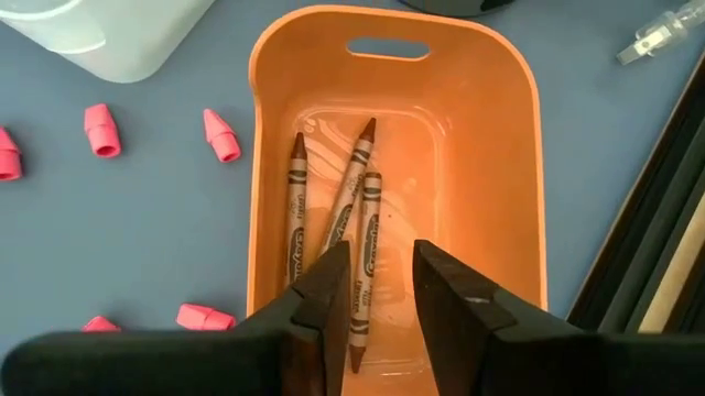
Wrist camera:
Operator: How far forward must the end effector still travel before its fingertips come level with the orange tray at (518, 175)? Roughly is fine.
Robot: Looks like 3 cm.
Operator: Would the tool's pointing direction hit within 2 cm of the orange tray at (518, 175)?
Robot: No
